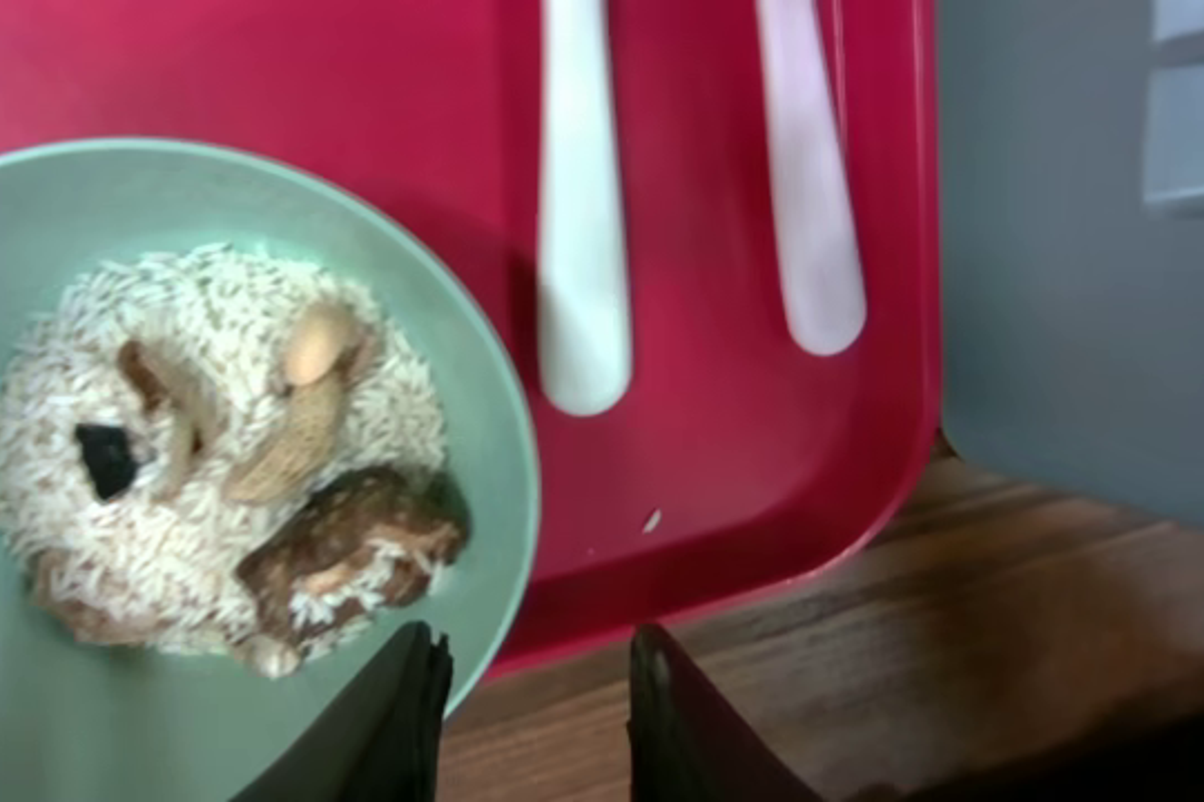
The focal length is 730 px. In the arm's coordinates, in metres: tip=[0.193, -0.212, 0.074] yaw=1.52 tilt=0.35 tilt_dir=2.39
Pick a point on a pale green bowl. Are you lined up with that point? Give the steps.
Pale green bowl: pixel (10, 714)
Spot straight below the gripper: (475, 524)
Error right in the picture: about -0.087 m
Error up in the picture: about -0.031 m
Picture right, in the arm's axes = (cos(yaw), sin(yaw)) = (cos(1.52), sin(1.52)) = (0.051, 0.999)
Picture up, in the arm's axes = (-sin(yaw), cos(yaw)) = (-0.999, 0.051)
Move = error right * picture right + error up * picture up = -0.087 * (0.051, 0.999) + (-0.031) * (-0.999, 0.051) = (0.027, -0.088) m
Target = tip + move = (0.193, -0.212) + (0.027, -0.088) = (0.220, -0.300) m
Distance to move = sqrt(0.027^2 + (-0.088)^2) = 0.092 m
Lined up (within 0.02 m)? 0.092 >= 0.02, so no
